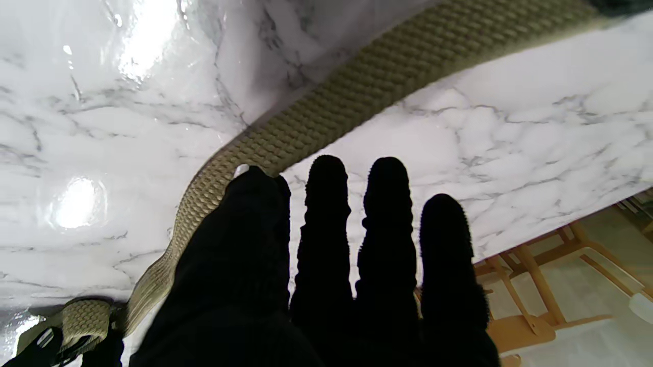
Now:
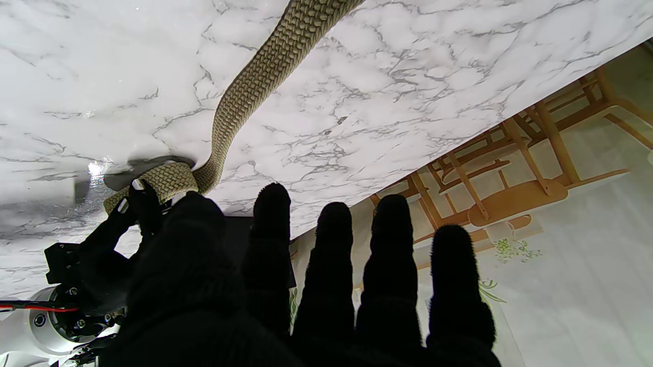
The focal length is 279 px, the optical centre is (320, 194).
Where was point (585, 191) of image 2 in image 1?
[573, 334]
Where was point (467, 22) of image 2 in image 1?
[448, 192]
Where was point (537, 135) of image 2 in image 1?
[518, 267]
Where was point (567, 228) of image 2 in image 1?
out of view
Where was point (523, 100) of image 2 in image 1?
[503, 244]
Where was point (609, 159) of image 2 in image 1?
[591, 301]
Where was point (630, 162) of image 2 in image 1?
[612, 307]
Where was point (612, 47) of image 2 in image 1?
[581, 209]
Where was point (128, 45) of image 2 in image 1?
[101, 199]
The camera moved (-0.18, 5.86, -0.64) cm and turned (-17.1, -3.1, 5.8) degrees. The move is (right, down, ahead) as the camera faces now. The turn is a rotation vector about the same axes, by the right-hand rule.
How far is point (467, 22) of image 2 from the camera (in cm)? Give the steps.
Match in image 1: (448, 192)
Lens distortion: small
With the camera's turn undone = (448, 192) rotated by (17.1, 3.1, -5.8) degrees = (469, 90)
Disparity in y = 90 - 22 = 68 px
Pixels from centre = 90 - 194 = -104 px
Depth = (focal length * move down - pixels from centre * move ahead) / disparity = (279 * 5.86 - (-104) * (-0.64)) / 68 = (1634.94 - 66.56) / 68 = 1568.38 / 68 = 23.1 cm
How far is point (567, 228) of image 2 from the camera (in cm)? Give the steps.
Match in image 1: out of view, so can't triangulate
Estimated depth ~ 51.4 cm
